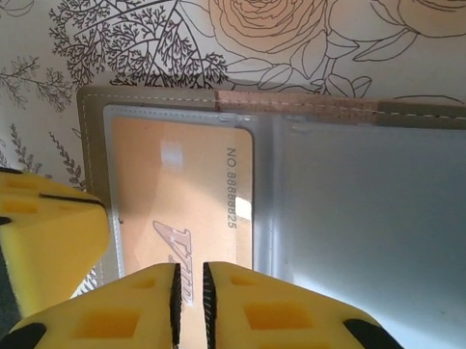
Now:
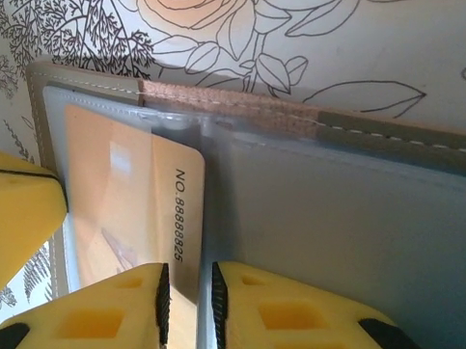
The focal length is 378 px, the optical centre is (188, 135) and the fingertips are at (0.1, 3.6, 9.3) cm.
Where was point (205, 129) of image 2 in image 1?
[277, 126]
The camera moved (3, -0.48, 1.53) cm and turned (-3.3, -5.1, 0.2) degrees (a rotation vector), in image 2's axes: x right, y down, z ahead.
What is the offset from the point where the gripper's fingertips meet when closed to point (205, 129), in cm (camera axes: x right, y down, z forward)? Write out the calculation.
In image 1: (277, 126)
Lens distortion: small
With the camera's turn undone = (277, 126) rotated by (3.3, 5.1, -0.2) degrees = (314, 103)
Shift in x = 314 - 205 = 109 px
Pixels from centre = 314 - 188 = 126 px
Depth = (focal length · move right - pixels from centre · move ahead) / shift = (378 · 3 - 126 · 1.53) / 109 = (1134 - 192.78) / 109 = 941.22 / 109 = 8.6 cm
Right of the camera = (x - centre x) · depth / focal length = (205 - 188) · 8.6 / 378 = 0.4 cm
Down from the camera = (y - centre y) · depth / focal length = (129 - 135) · 8.6 / 378 = -0.1 cm
From the fingertips = (right, down, depth) - fingertips = (0.4, -0.1, 8.6) - (0.1, 3.6, 9.3) = (0.3, -3.7, -0.7) cm
Between the fingers? no
